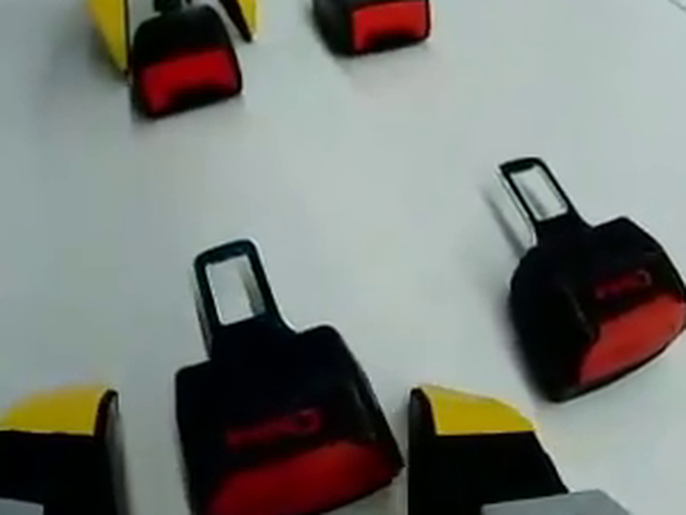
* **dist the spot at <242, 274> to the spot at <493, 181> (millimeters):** 102
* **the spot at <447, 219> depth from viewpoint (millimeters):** 172
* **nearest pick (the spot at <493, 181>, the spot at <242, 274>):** spot at <242, 274>
